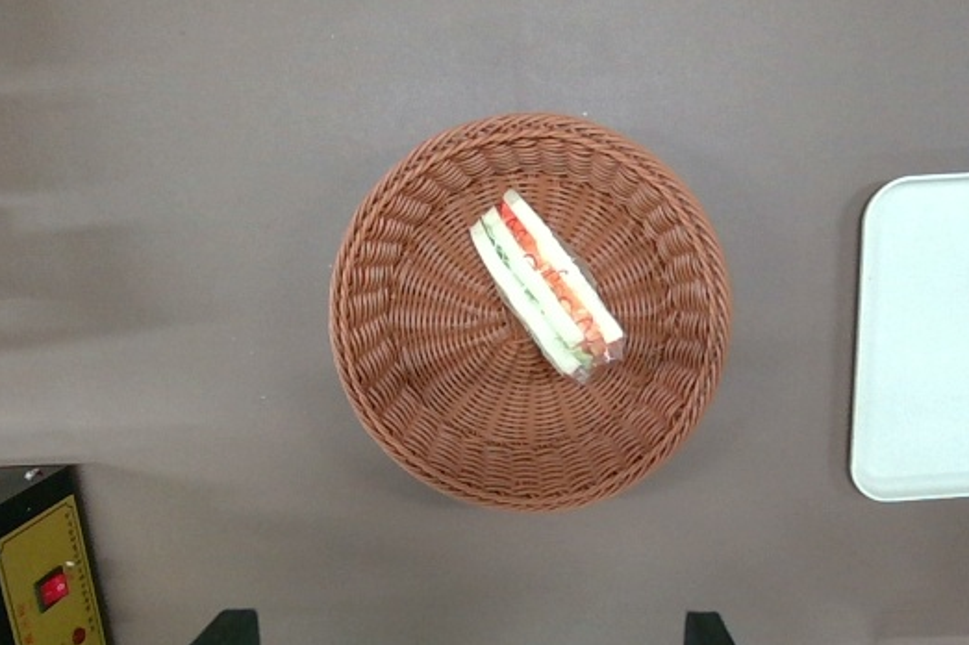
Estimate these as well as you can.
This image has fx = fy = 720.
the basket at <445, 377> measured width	29.0cm
